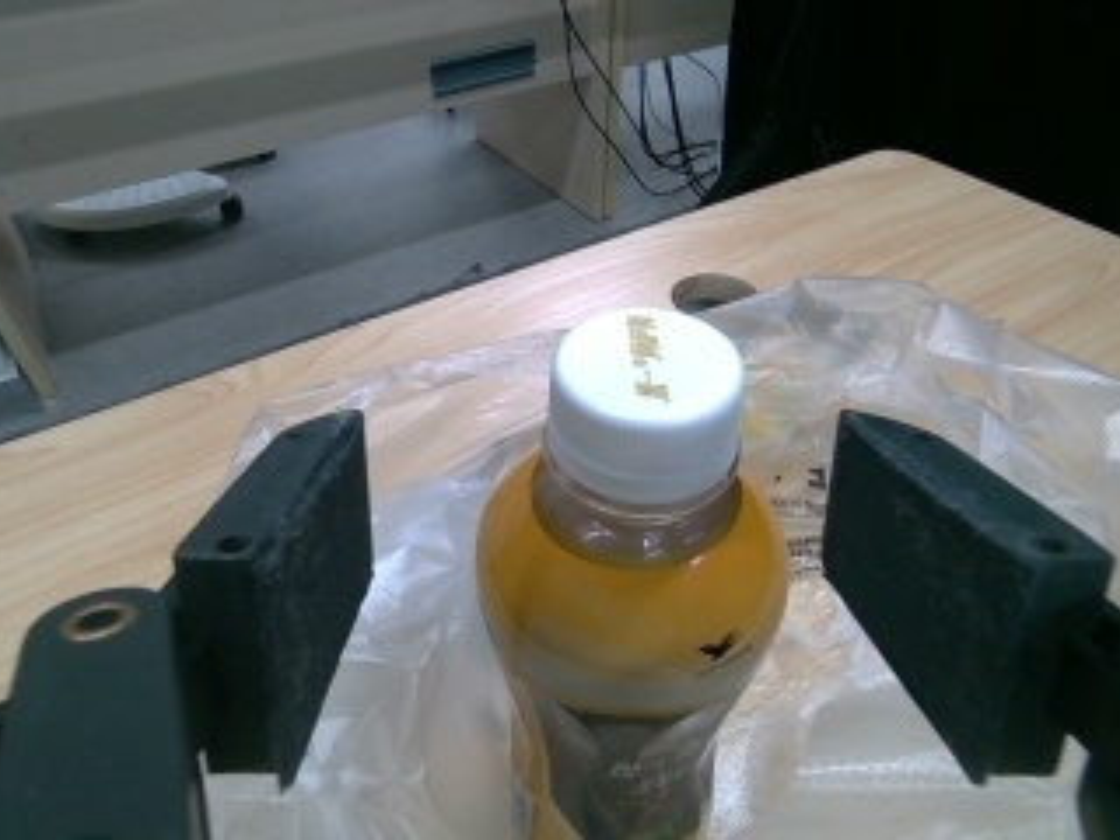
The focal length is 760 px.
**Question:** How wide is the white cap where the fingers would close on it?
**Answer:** 2.8cm

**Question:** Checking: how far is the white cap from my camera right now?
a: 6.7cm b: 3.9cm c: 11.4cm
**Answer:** c

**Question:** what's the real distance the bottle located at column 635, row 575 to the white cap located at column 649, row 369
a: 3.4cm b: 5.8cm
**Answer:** a

